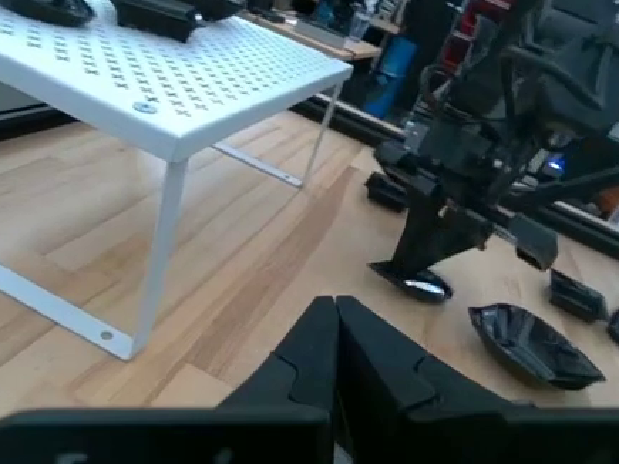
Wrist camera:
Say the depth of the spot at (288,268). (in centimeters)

38.5 centimeters

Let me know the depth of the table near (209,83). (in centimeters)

25.6 centimeters

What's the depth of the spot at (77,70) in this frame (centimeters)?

20.6 centimeters

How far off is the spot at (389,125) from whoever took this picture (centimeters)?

81.6 centimeters

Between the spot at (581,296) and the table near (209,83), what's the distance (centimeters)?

45.6 centimeters

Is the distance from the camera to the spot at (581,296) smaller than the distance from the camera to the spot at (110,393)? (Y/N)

N

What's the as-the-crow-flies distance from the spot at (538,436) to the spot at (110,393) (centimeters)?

24.3 centimeters

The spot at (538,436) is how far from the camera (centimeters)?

3.5 centimeters

